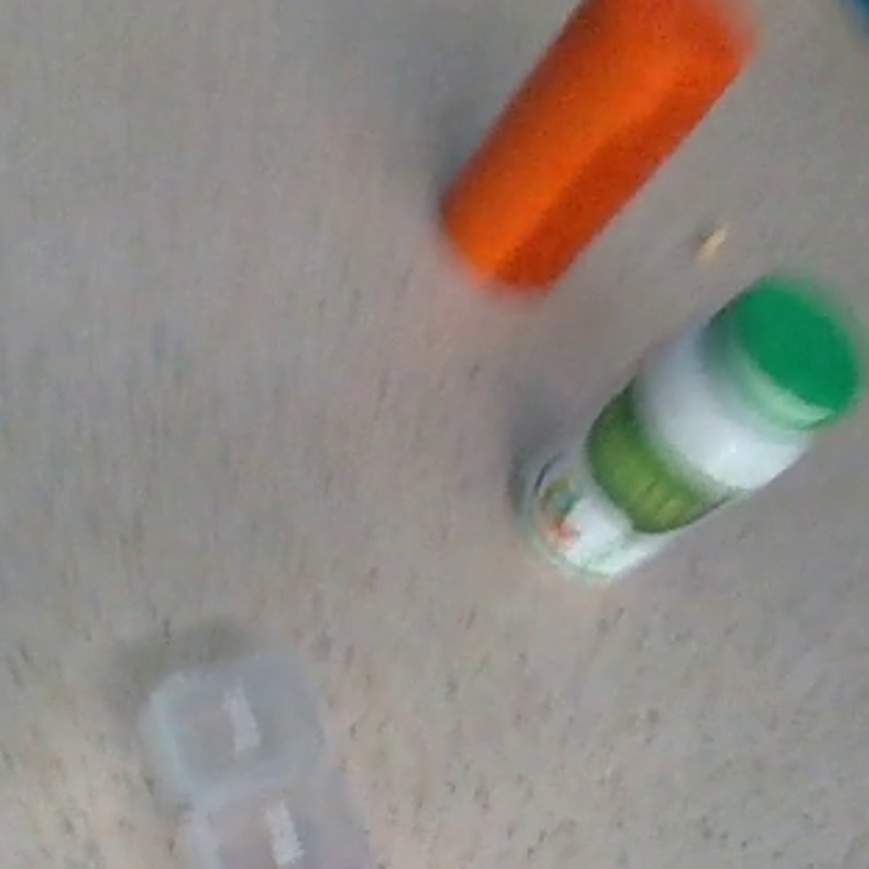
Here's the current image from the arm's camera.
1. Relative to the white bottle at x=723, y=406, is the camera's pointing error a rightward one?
no
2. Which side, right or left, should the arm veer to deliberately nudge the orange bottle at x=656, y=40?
right
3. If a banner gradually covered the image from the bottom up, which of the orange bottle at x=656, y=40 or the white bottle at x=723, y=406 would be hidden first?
the white bottle
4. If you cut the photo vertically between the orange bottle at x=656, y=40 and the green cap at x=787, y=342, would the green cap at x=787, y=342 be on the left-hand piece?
no
